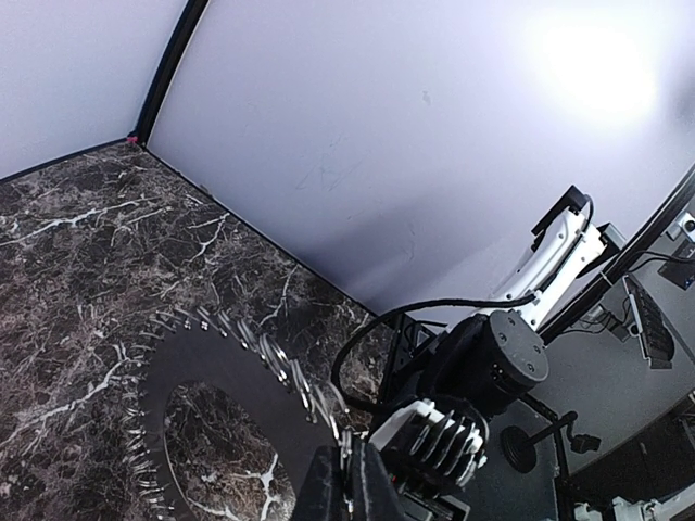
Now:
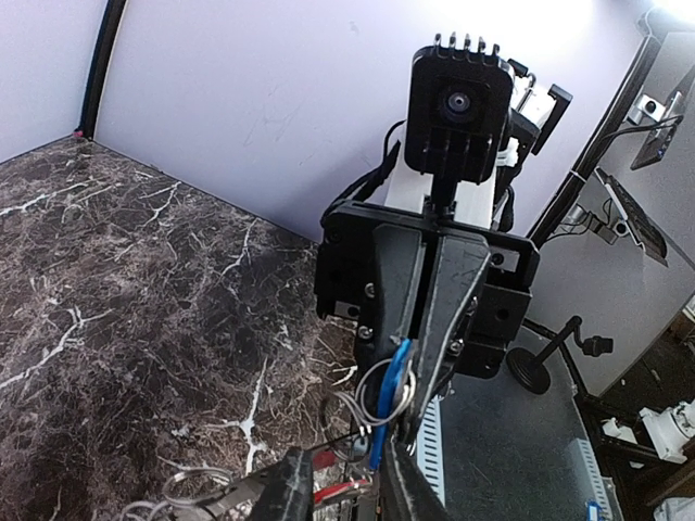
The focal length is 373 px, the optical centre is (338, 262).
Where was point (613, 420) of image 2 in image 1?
[585, 505]
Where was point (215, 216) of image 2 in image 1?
[259, 258]
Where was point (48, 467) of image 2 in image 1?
[89, 497]
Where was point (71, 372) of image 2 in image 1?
[114, 410]
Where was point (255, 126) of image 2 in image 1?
[311, 173]
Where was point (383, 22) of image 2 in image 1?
[456, 98]
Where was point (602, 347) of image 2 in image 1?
[589, 446]
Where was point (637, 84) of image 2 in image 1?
[683, 202]
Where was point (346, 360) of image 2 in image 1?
[360, 425]
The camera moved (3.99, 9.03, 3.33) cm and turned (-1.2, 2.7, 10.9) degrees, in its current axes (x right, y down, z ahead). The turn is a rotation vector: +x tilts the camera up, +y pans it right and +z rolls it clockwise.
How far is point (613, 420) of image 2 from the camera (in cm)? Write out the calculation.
In image 1: (585, 505)
Lens distortion: too large to triangulate
Depth by eye ≈ 59.4 cm
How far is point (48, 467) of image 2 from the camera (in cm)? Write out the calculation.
In image 1: (89, 497)
Lens distortion: too large to triangulate
Depth by eye ≈ 21.3 cm
